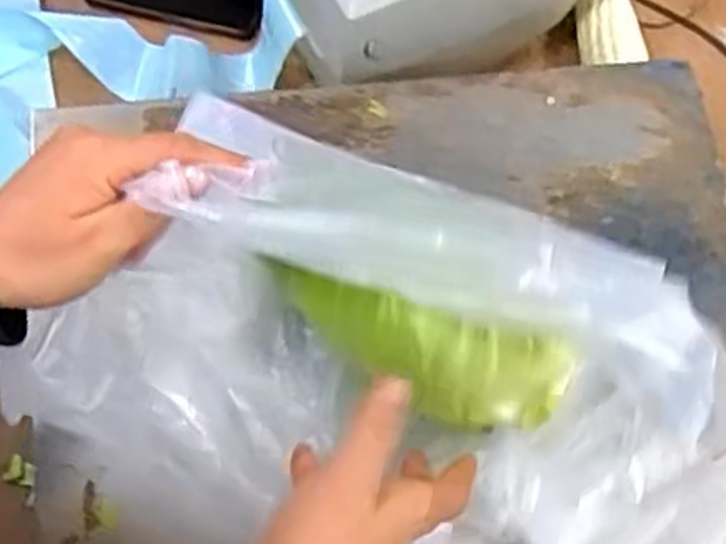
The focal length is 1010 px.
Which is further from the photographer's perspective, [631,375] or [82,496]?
[82,496]

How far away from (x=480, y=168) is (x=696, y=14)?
35.2 cm

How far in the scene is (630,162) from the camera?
0.729 m

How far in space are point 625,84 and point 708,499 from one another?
311 mm

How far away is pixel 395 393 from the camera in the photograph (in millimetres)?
473

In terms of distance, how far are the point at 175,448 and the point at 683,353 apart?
30.2 cm

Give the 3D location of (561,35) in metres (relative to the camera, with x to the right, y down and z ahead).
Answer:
(0.178, -0.210, 0.940)

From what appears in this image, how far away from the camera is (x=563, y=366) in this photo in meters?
0.556

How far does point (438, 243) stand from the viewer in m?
0.469

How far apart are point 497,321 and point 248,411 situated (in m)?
0.209

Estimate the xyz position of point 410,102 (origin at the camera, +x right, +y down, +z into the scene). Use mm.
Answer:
(34, -122, 748)

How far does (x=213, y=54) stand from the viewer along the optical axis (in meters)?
0.911

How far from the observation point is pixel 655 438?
0.448 m

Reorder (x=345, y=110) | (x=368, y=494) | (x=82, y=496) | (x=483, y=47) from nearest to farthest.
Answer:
(x=368, y=494), (x=82, y=496), (x=345, y=110), (x=483, y=47)

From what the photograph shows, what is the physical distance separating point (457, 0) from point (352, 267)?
37.8 cm

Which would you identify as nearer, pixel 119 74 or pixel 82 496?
pixel 82 496

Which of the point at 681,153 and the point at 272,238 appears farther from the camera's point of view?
the point at 681,153

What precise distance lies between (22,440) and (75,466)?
0.523 ft

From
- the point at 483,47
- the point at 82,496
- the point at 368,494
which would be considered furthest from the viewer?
the point at 483,47

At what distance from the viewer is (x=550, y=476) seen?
472mm

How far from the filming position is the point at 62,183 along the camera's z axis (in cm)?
47.2

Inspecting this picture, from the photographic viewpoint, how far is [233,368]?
2.021ft

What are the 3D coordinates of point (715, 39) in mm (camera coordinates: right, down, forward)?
(315, -207, 942)
